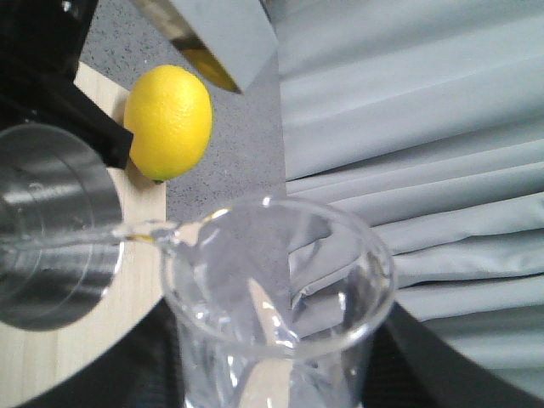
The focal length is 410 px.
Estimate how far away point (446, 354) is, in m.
0.075
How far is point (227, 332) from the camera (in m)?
0.101
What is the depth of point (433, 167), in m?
0.582
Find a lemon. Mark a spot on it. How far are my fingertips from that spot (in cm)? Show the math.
Where the fingertips would meet: pixel (277, 307), depth ≈ 11.7 cm
Lemon: pixel (168, 115), depth ≈ 28.7 cm
Ahead = object depth - fingertip depth = 28.7 - 11.7 = 17.0 cm
Right of the fingertips ≈ -7.4 cm
Down from the fingertips ≈ -8.7 cm
Total distance = √(ahead² + right² + down²) = √(17.0² + (-7.4)² + (-8.7)²) = 20.5 cm
